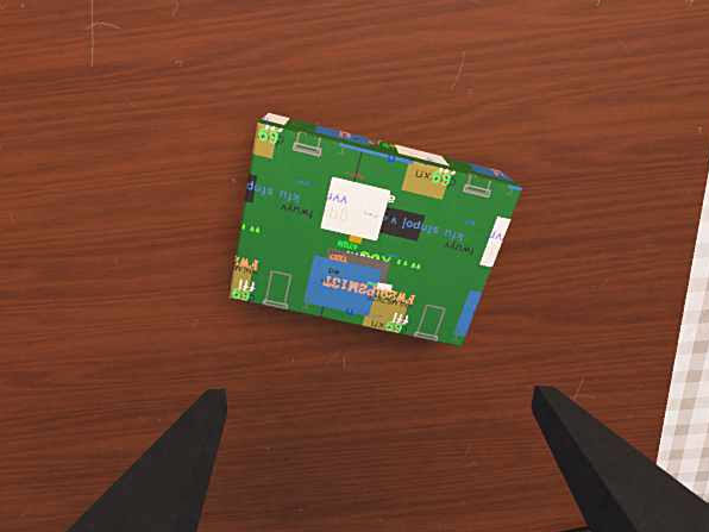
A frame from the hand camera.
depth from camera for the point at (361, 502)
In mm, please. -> 268 mm
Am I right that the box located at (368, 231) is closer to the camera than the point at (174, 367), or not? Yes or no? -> Yes
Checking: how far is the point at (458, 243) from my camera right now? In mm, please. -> 183 mm
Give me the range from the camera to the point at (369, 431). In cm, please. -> 25.0 cm
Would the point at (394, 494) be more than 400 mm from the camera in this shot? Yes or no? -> No
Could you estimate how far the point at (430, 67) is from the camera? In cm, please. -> 18.7 cm
